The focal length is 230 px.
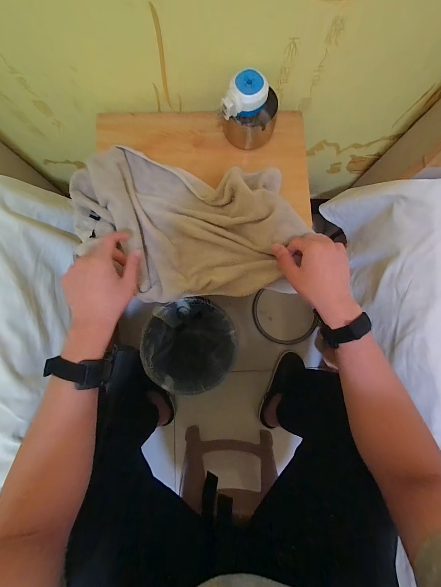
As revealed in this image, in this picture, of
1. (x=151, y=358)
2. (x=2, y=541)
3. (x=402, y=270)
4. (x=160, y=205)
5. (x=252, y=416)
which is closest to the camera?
(x=2, y=541)

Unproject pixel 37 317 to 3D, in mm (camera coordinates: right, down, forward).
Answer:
(-364, 46, 450)

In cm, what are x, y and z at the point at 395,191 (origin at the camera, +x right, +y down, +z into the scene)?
(35.7, -21.0, 45.9)

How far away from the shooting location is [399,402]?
0.953 ft

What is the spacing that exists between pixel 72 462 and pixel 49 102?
0.613 metres

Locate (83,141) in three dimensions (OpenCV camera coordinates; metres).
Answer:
(-0.315, -0.349, 0.519)

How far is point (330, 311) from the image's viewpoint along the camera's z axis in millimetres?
310

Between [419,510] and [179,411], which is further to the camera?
[179,411]

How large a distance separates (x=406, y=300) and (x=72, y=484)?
0.613 meters

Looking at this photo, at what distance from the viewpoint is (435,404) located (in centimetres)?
41.6

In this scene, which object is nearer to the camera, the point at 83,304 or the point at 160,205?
the point at 83,304

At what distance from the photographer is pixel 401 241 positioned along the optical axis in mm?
453

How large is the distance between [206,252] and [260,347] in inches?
21.94

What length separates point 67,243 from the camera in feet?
1.656

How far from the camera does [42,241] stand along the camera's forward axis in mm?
467

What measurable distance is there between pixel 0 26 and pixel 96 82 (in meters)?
0.123

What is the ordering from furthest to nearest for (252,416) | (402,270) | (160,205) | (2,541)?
(252,416) > (402,270) > (160,205) > (2,541)

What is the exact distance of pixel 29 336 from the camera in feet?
1.429

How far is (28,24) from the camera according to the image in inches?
12.76

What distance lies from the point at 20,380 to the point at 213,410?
1.969ft

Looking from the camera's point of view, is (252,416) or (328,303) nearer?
(328,303)

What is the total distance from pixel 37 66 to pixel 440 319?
82.9cm

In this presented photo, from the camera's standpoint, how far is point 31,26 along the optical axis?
0.326 metres
